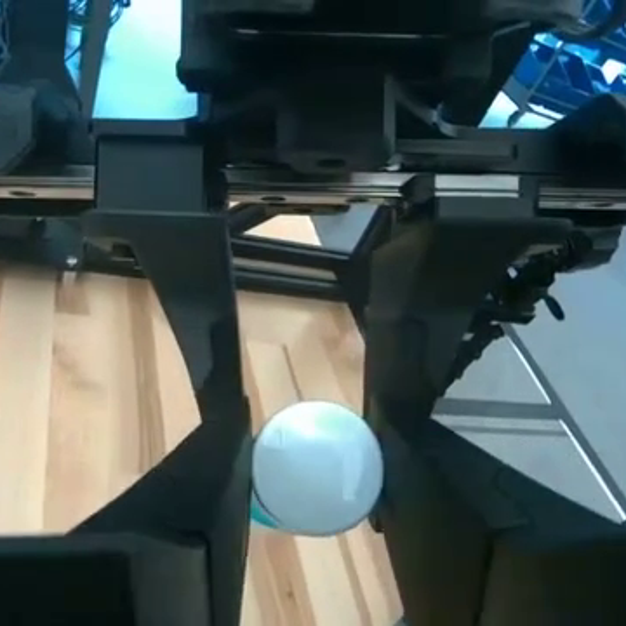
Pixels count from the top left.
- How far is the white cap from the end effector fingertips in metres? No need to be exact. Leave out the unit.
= 0.02
